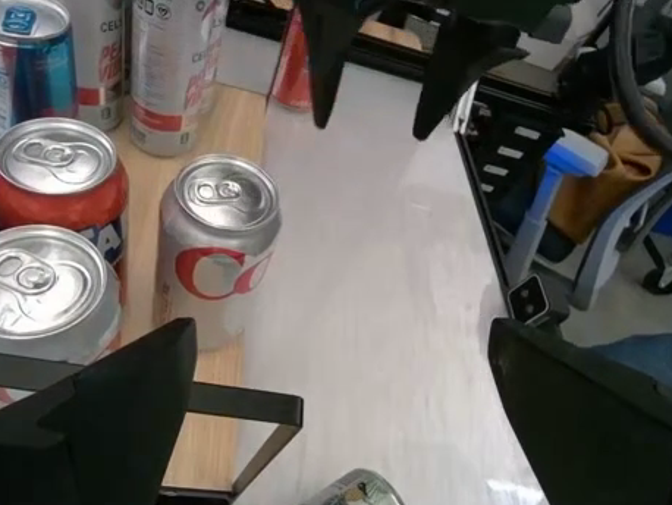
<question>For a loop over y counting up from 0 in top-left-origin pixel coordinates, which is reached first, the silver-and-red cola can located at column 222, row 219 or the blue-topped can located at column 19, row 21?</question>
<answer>the blue-topped can</answer>
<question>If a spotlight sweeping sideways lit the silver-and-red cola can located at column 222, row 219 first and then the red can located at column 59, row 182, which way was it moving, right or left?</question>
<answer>left</answer>
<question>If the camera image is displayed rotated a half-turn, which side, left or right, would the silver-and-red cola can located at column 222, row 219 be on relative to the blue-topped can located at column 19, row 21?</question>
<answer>left</answer>
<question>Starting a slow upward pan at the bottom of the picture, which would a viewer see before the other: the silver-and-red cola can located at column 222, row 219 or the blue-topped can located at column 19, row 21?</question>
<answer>the silver-and-red cola can</answer>
